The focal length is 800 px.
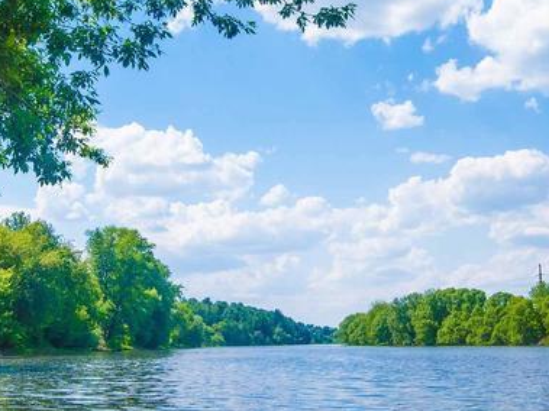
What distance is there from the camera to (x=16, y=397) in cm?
3544

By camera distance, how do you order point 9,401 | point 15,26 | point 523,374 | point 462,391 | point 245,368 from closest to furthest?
point 15,26 → point 9,401 → point 462,391 → point 523,374 → point 245,368

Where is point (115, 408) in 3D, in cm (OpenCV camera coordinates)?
(-617, 787, 3113)

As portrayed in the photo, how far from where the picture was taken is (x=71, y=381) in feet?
155

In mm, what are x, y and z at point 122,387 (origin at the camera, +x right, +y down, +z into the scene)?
(-8153, 9742, 43118)

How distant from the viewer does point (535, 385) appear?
43490 mm

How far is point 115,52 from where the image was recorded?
48.6 feet

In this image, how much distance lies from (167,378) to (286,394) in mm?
16466

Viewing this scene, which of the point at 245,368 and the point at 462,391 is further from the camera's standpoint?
the point at 245,368

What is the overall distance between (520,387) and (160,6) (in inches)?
1356

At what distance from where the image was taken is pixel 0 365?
67.5 metres

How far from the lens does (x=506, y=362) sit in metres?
77.7

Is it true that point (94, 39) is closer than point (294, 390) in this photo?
Yes

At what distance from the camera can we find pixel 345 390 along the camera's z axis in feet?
140

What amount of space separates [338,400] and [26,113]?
26033 millimetres

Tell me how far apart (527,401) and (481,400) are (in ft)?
6.56

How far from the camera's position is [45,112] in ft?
50.5

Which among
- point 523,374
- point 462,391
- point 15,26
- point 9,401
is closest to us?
point 15,26

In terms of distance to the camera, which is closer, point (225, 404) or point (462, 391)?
point (225, 404)

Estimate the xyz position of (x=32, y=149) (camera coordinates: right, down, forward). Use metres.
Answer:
(-4.14, -0.96, 13.73)

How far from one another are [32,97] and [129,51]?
204cm

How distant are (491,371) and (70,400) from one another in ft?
123

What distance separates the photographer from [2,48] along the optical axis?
12.7 metres
